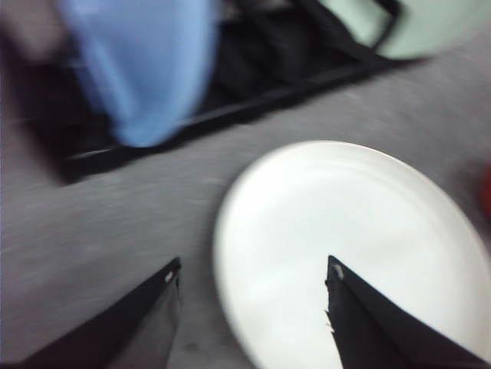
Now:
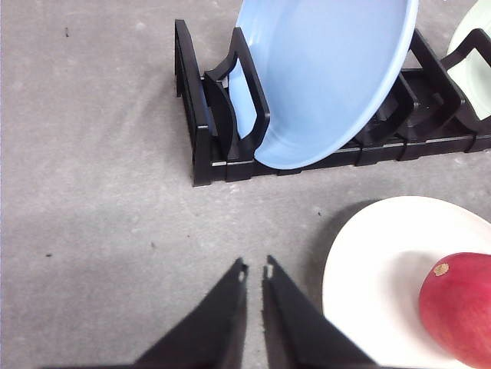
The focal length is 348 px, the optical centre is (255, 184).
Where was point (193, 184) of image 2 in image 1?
[63, 184]
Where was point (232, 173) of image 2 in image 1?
[104, 162]
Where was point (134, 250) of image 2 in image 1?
[7, 275]
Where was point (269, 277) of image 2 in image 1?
on the gripper
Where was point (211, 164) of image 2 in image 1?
[73, 160]
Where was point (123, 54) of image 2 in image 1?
out of view
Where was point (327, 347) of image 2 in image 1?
on the gripper
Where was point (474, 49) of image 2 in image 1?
out of view
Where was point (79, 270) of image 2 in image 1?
out of view
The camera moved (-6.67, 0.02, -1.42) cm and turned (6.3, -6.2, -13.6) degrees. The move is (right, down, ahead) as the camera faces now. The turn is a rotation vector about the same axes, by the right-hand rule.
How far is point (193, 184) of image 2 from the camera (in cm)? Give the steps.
In image 1: (63, 184)
Lens distortion: small
Without the rotation = (63, 184) rotated by (-6.3, 6.2, 13.6) degrees = (110, 182)
Parallax in x = 110 - 193 = -83 px
Pixels from centre = 110 - 255 = -145 px
Depth = (focal length * move right - pixels from centre * move ahead) / parallax = (348 * (-6.67) - (-145) * (-1.42)) / (-83) = (-2321.16 - 205.9) / (-83) = -2527.06 / (-83) = 30.4 cm
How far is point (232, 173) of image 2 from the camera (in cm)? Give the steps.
In image 1: (104, 162)
Lens distortion: small
Without the rotation = (104, 162) rotated by (-6.3, 6.2, 13.6) degrees = (152, 171)
Parallax in x = 152 - 232 = -80 px
Pixels from centre = 152 - 255 = -103 px
Depth = (focal length * move right - pixels from centre * move ahead) / parallax = (348 * (-6.67) - (-103) * (-1.42)) / (-80) = (-2321.16 - 146.26) / (-80) = -2467.42 / (-80) = 30.8 cm
